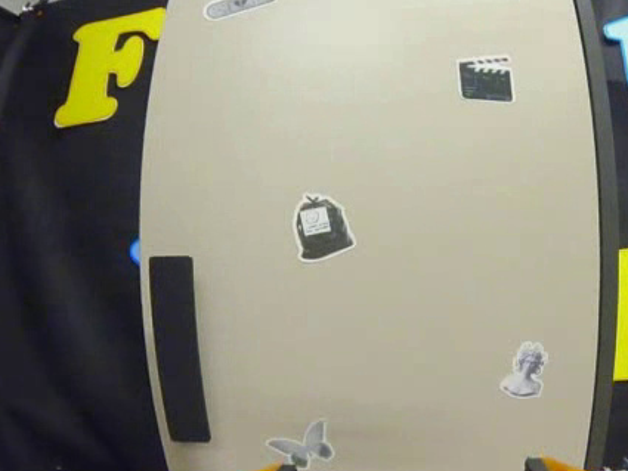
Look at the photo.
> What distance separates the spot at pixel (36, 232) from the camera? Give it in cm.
roughly 93.1 cm
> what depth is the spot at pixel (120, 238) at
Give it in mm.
roughly 900 mm
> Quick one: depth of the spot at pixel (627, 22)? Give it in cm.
roughly 83.4 cm
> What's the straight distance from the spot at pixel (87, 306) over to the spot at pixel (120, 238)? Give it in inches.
roughly 6.7 in
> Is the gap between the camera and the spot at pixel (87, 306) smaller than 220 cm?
yes
